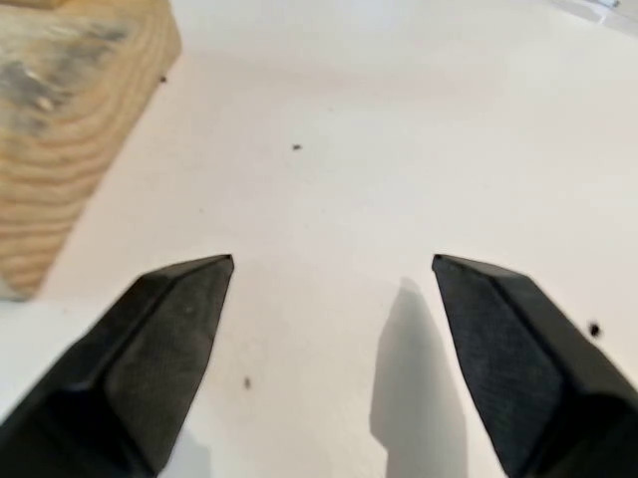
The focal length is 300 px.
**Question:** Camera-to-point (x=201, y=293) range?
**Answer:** 8.1 cm

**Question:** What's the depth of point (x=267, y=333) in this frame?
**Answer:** 9.3 cm

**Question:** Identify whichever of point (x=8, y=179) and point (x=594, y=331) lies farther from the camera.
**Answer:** point (x=594, y=331)

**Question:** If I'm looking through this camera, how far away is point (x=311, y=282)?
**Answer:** 10.4 cm

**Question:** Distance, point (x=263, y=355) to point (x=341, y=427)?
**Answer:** 2.9 cm

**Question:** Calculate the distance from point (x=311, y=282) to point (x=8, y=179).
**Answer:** 9.3 cm

